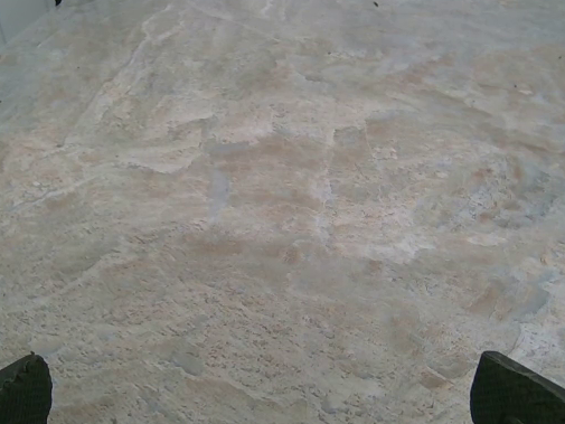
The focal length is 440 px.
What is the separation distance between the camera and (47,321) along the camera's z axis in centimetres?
14.9

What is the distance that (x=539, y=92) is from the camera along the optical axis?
0.986 feet

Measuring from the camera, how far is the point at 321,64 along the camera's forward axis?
0.307m

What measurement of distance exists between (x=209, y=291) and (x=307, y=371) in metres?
0.047

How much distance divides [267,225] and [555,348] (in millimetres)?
117

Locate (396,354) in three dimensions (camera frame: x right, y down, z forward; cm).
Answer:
(4.0, 4.9, 15.3)

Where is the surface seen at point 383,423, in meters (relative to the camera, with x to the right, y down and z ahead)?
(0.031, 0.066, 0.135)

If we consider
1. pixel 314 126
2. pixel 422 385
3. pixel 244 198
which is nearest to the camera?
pixel 422 385

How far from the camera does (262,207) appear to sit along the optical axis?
0.655ft

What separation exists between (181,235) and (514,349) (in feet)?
0.438

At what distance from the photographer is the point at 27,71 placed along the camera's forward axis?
0.895 ft

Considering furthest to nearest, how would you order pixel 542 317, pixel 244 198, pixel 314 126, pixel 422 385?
pixel 314 126 → pixel 244 198 → pixel 542 317 → pixel 422 385

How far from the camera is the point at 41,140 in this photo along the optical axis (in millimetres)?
223

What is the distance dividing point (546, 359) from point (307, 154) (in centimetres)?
13.6

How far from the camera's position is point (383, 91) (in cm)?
28.5

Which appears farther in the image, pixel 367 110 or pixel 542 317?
pixel 367 110

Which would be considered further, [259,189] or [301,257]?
[259,189]

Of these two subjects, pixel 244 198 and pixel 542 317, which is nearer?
pixel 542 317

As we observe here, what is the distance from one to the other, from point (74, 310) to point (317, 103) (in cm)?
18.2

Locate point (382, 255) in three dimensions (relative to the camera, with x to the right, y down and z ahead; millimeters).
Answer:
(41, 18, 185)

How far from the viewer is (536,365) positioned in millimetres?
155

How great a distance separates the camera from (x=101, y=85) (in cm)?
26.6

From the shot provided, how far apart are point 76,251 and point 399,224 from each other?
139 mm
